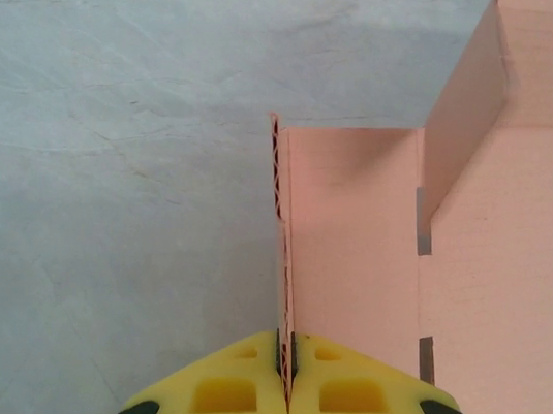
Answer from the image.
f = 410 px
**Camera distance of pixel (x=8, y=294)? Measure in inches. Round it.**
About 5 inches

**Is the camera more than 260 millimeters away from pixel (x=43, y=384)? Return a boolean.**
False

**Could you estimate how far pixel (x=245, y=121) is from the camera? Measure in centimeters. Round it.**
About 16 centimeters

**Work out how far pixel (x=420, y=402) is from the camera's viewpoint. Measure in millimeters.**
About 61 millimeters

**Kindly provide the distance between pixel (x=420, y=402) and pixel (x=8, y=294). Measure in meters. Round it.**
About 0.11 meters

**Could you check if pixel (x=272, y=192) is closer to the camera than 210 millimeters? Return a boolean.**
True

